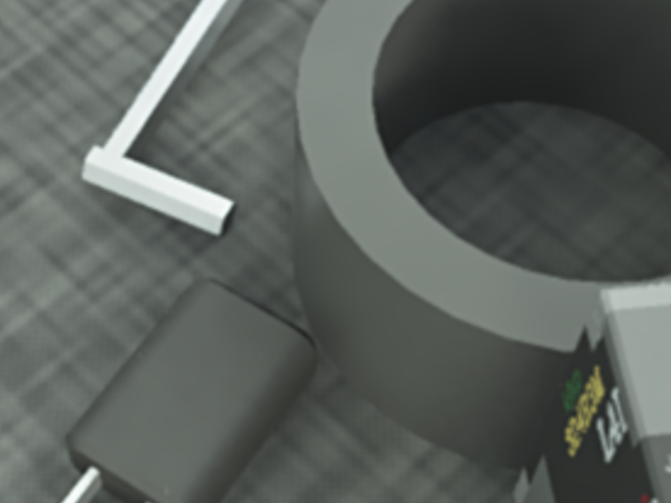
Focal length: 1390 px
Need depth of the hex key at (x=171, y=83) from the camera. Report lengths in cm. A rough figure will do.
The camera is separated from the hex key at (x=171, y=83) by 30 cm.
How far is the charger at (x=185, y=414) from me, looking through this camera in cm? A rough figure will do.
The image puts the charger at (x=185, y=414) at a depth of 25 cm.
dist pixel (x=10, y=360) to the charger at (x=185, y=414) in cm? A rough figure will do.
The actual distance between pixel (x=10, y=360) and the charger at (x=185, y=414) is close to 4 cm.
